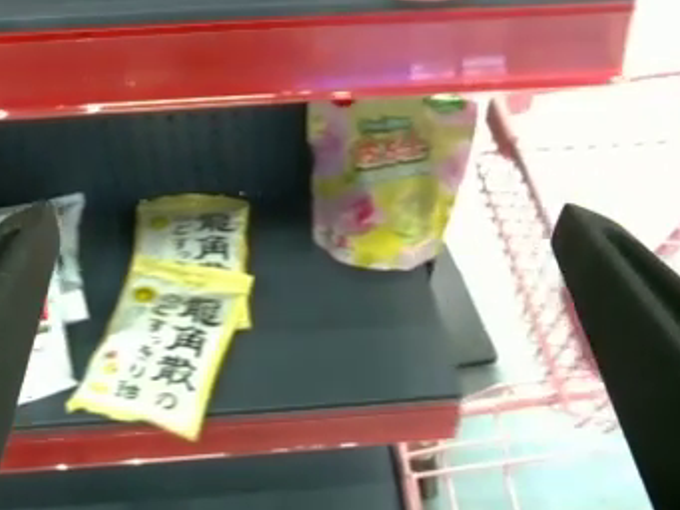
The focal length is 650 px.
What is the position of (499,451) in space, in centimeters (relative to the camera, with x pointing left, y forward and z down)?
(-26.1, 114.0, 32.8)

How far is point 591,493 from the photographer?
111.5 cm

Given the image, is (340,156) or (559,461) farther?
(559,461)

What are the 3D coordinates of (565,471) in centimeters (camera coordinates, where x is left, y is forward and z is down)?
(-36.3, 113.5, 35.5)

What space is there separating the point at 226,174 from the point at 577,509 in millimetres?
780

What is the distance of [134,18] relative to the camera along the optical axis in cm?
29.6

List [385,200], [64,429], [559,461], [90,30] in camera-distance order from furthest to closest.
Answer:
[559,461] → [385,200] → [64,429] → [90,30]

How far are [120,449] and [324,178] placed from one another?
0.35 meters

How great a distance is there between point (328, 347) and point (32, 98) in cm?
44.0

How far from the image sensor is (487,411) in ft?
3.69

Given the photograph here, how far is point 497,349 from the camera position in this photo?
1376 millimetres

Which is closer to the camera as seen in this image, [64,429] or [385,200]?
[64,429]

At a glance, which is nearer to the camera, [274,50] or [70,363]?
[274,50]

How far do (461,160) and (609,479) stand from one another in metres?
0.70

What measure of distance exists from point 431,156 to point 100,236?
15.22 inches

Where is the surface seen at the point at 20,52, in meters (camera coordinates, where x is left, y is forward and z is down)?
(0.151, 0.292, -0.096)

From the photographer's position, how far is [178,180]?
2.514 ft

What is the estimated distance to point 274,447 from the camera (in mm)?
643

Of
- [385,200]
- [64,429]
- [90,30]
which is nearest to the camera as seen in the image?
[90,30]

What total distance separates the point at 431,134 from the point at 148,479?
670 millimetres

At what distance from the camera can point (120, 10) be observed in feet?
0.97

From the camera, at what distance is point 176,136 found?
0.72 metres

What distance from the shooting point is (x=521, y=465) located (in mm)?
1127
